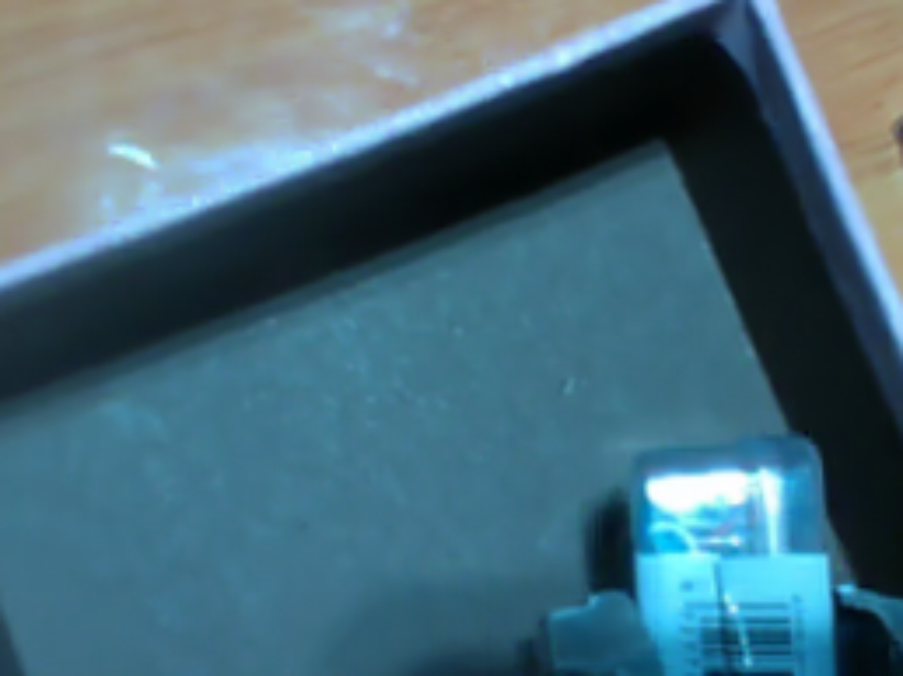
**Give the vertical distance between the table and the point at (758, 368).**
It's 0.0 cm up.

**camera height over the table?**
The camera is at 28.5 cm.

